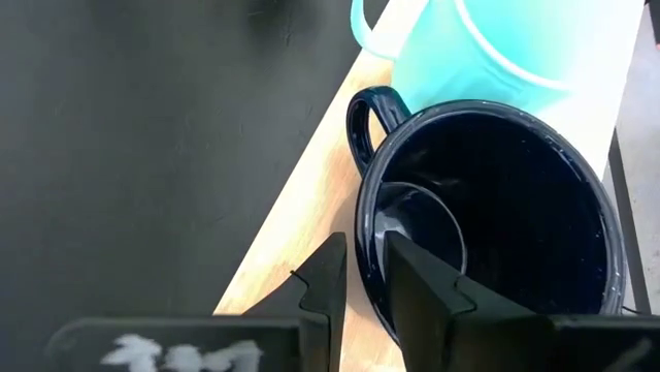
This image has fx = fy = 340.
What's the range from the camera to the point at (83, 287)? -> Somewhere near 0.285 m.
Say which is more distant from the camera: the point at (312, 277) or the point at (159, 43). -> The point at (159, 43).
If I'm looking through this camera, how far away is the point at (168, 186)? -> I'd estimate 0.320 m.
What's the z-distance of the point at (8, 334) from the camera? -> Roughly 0.267 m.
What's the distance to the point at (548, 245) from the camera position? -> The depth is 0.131 m.
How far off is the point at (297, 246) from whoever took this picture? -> It's roughly 0.189 m from the lens.
